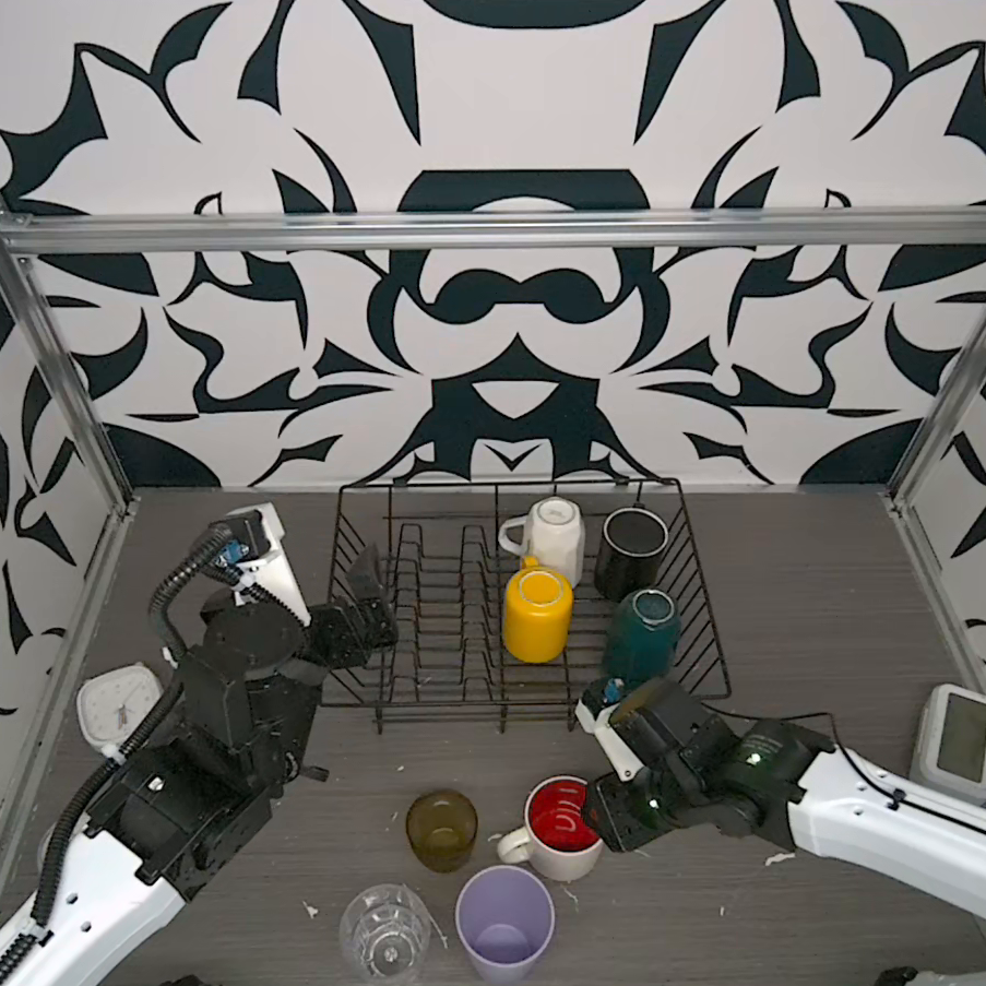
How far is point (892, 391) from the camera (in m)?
1.15
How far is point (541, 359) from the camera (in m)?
1.12
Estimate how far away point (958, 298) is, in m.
1.03
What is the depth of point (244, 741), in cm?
51.5
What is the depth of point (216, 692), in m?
0.47
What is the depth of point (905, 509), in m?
1.28
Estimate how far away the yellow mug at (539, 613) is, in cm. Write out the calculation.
Opposite edges: (539, 562), (539, 664)
Actual span ≈ 12.9 cm
Span in the image = 664 − 562 = 102 px
Focal length ≈ 830 px
Depth = focal length × actual span ÷ span in the image = 830 × 12.9 ÷ 102 = 105.0 cm
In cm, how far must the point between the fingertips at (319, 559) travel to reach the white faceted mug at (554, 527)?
39.3
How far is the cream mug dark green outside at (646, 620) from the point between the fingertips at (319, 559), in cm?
39.8
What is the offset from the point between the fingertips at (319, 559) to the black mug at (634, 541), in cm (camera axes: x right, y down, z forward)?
32.6, -2.9, 32.4
